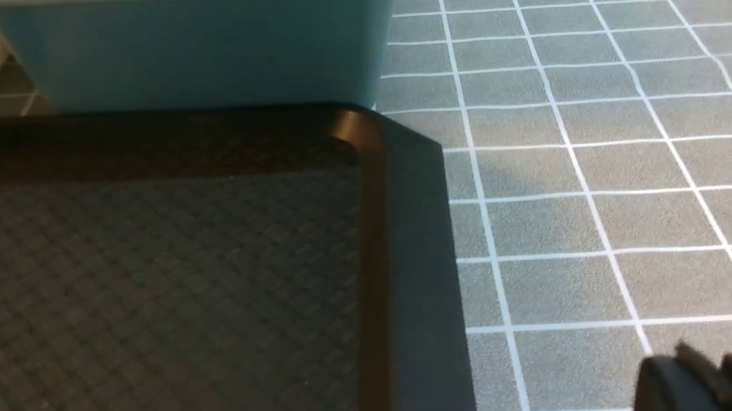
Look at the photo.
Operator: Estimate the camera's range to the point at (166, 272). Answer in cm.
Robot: 33.9 centimetres
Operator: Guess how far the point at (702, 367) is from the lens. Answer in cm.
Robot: 10.1 centimetres
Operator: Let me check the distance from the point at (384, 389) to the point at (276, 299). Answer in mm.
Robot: 78 millimetres
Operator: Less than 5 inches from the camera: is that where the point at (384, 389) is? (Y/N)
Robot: N
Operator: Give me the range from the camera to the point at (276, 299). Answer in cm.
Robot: 32.1 centimetres
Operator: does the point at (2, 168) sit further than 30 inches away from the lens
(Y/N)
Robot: N
